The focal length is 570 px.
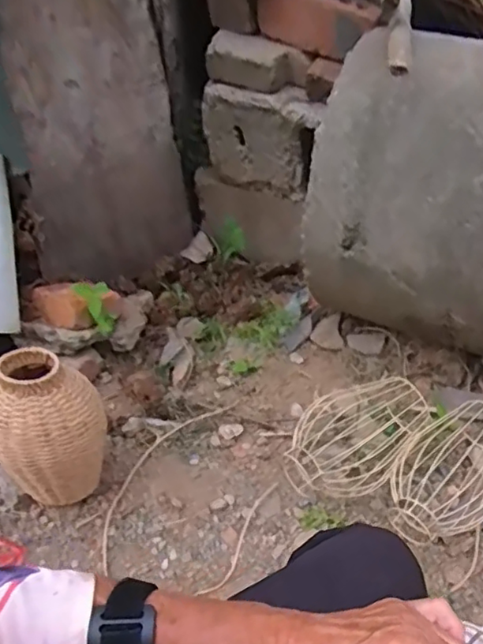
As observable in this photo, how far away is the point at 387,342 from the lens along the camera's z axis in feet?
3.985

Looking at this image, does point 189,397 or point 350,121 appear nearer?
point 350,121

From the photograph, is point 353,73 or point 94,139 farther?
point 94,139

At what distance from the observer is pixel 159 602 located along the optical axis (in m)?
0.312

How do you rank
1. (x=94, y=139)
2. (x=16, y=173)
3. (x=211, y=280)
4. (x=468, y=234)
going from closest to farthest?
1. (x=468, y=234)
2. (x=16, y=173)
3. (x=94, y=139)
4. (x=211, y=280)

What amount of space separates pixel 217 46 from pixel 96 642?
121.4cm

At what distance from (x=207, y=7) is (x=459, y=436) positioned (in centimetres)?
99.0

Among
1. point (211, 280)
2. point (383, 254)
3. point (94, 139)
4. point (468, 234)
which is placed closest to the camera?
point (468, 234)

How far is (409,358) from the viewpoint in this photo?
1.166 metres

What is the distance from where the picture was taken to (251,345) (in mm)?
1284

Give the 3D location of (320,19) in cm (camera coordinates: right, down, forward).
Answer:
(15.8, -52.2, 118.3)

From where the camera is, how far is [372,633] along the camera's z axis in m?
0.278

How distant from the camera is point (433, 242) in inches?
37.02

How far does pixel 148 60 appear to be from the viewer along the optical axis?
1.359 meters

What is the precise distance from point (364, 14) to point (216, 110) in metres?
0.343

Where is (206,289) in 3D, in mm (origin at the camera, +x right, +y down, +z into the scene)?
(-72, -58, 1454)

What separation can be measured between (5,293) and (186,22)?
0.660 metres

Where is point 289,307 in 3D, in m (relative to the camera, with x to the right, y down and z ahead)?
(0.123, -0.019, 1.397)

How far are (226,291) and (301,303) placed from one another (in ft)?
0.578

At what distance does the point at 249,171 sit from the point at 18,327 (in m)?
0.585

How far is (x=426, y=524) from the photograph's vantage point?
35.42 inches

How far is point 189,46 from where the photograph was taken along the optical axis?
4.516 feet

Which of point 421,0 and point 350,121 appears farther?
point 421,0
